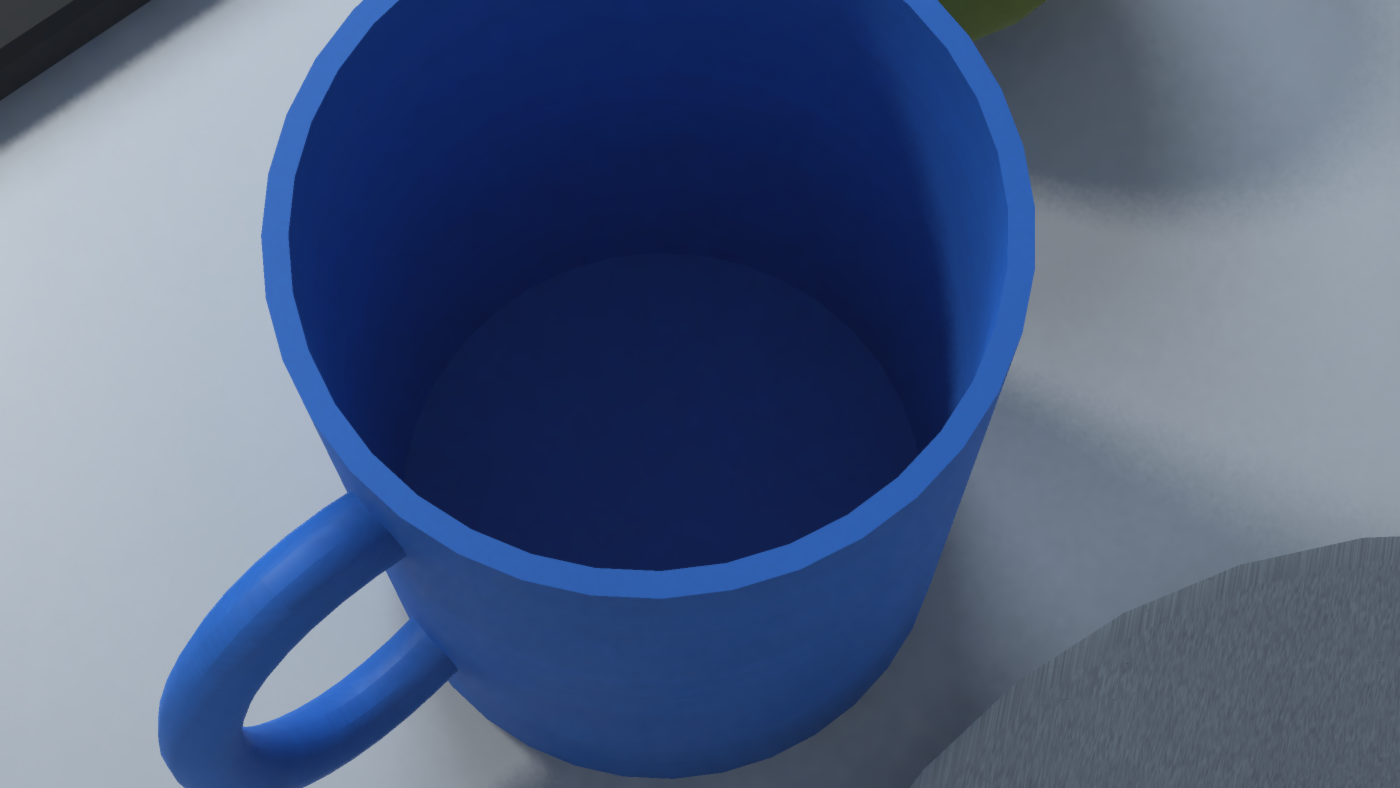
The distance between the lens and the mug located at column 622, row 371 is 0.38 m.
For the surface at column 419, row 340 versus the surface at column 398, row 35, closer to the camera is the surface at column 398, row 35.
Ranking the surface at column 1286, row 311 and the surface at column 869, row 504 by depth, the farther comes out as the surface at column 1286, row 311.
Along the camera's viewing axis, the surface at column 951, row 7 is 0.36 m out.
The surface at column 172, row 761 and the surface at column 215, row 579 differ in depth, and the closer of them is the surface at column 172, row 761.
The Euclidean distance from the surface at column 172, row 761 to the mug located at column 622, row 371 measures 0.11 m.
